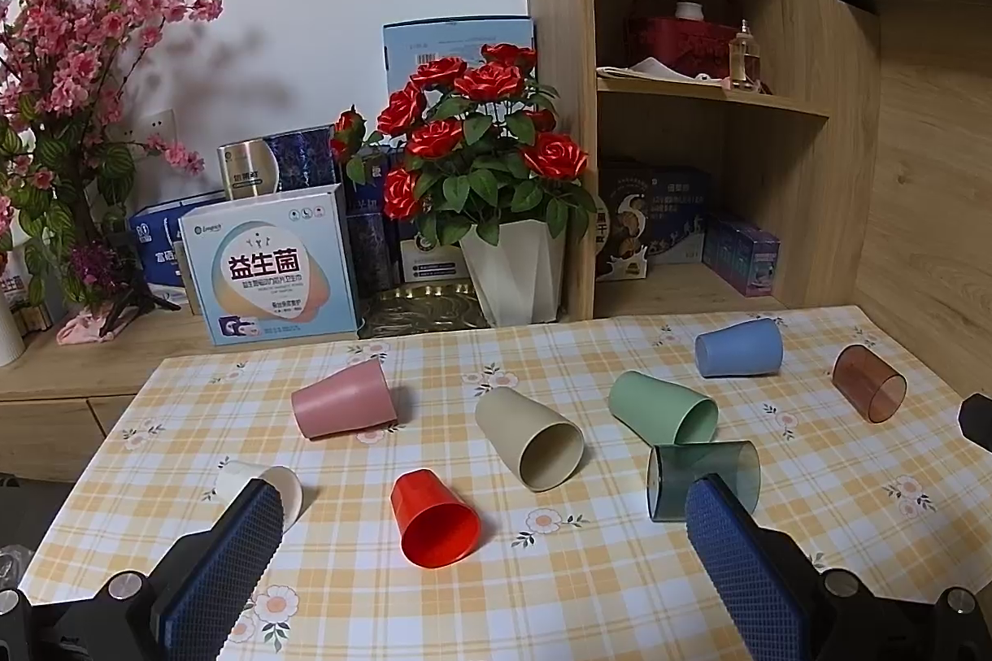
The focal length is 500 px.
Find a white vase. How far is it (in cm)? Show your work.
Position in the image: (518, 275)
Opposite edges: (472, 278), (562, 267)
Apparent span = √((562 − 472)² + (278 − 267)²) = 91 px
Actual span ≈ 13.4 cm
Distance from the camera = focal length × actual span / apparent span = 500 × 13.4 / 91 = 73.6 cm
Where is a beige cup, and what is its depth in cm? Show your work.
Position in the image: (509, 414)
Opposite edges: (488, 393), (570, 475)
Apparent span = √((570 − 488)² + (475 − 393)²) = 116 px
Actual span ≈ 11.5 cm
Distance from the camera = focal length × actual span / apparent span = 500 × 11.5 / 116 = 49.6 cm
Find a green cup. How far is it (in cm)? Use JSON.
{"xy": [667, 414], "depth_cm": 44.6}
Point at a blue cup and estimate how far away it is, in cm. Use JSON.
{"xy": [749, 348], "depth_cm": 56.8}
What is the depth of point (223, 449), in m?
0.51
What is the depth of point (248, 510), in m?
0.09
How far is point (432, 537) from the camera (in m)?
0.40
